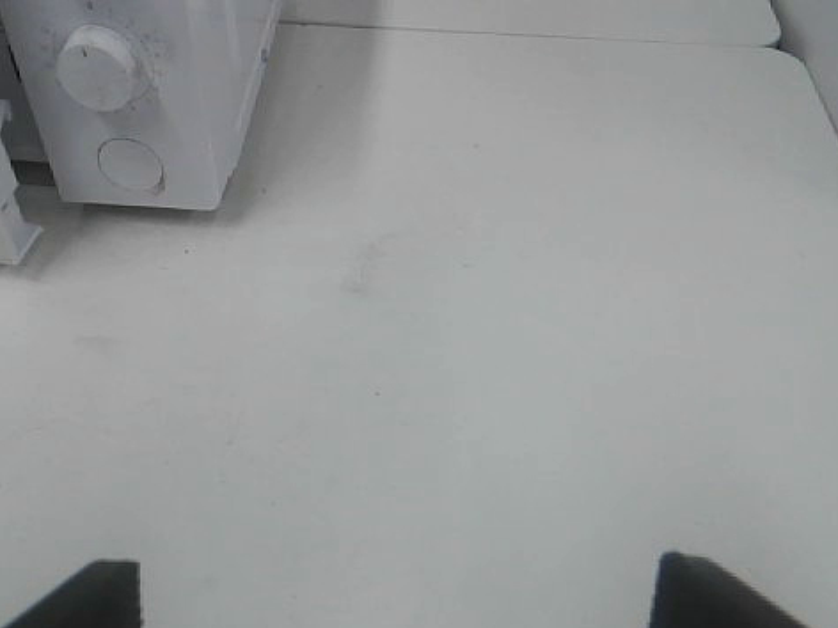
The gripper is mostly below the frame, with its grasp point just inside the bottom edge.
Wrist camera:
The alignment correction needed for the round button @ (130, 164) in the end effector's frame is 13.9 centimeters to the left and 1.4 centimeters up.
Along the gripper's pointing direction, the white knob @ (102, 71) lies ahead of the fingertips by 36.1 centimeters.
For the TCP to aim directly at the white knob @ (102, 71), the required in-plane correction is 13.5 centimeters to the left and 6.3 centimeters up.
